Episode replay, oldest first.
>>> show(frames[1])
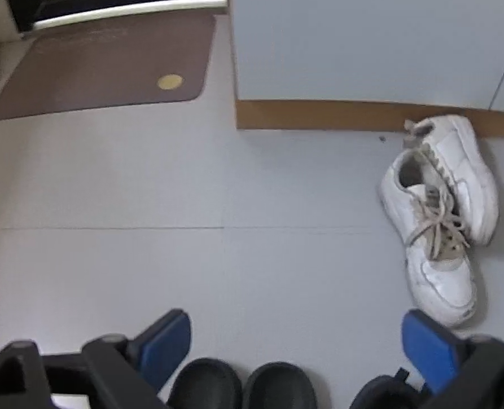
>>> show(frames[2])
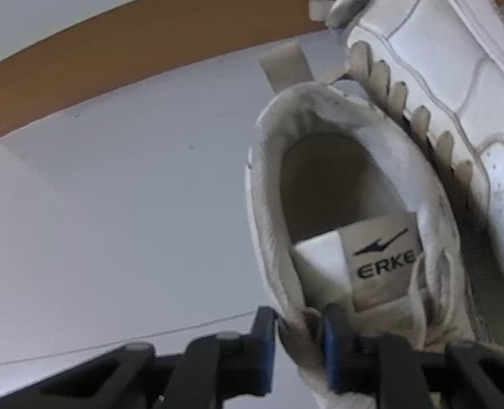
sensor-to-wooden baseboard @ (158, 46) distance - 329 millimetres
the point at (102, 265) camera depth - 295 millimetres
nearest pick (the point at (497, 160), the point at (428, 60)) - The point at (497, 160)
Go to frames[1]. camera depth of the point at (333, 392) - 533 millimetres
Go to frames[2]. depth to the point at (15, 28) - 261 millimetres
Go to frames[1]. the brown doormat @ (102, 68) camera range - 972 millimetres
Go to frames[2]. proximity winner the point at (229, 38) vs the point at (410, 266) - The point at (410, 266)
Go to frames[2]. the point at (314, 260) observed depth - 150 millimetres
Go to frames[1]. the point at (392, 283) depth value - 624 millimetres
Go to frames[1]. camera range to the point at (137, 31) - 1060 millimetres
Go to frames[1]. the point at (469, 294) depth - 546 millimetres
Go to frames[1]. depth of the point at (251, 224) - 697 millimetres
